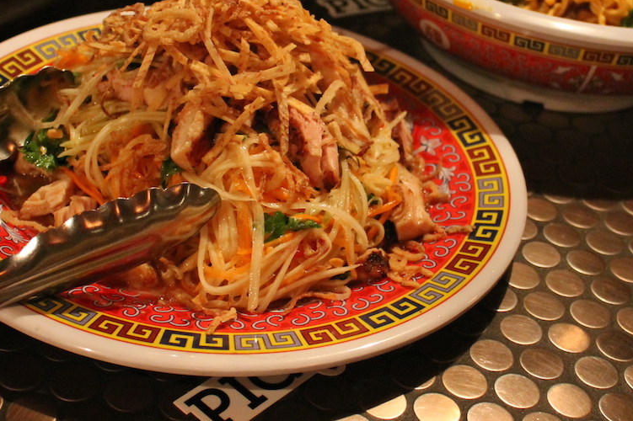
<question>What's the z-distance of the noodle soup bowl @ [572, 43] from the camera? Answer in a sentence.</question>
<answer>The noodle soup bowl @ [572, 43] appears at a camera distance of 0.587 metres.</answer>
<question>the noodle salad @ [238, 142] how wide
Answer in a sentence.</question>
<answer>The physical width of the noodle salad @ [238, 142] comes out to 0.224 metres.</answer>
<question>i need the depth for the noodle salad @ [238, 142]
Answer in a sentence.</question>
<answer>The estimated depth of the noodle salad @ [238, 142] from the camera is 0.519 metres.</answer>
